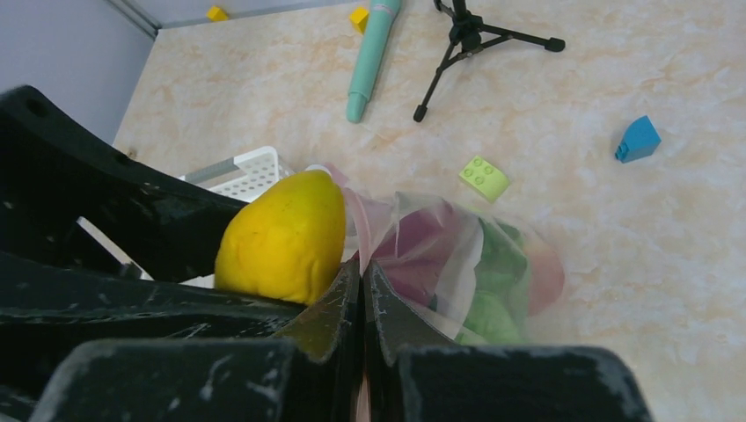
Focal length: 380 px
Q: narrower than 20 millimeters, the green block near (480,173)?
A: No
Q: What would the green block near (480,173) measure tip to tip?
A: 50 millimeters
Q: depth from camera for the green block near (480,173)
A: 434 millimeters
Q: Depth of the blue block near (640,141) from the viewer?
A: 375 millimeters
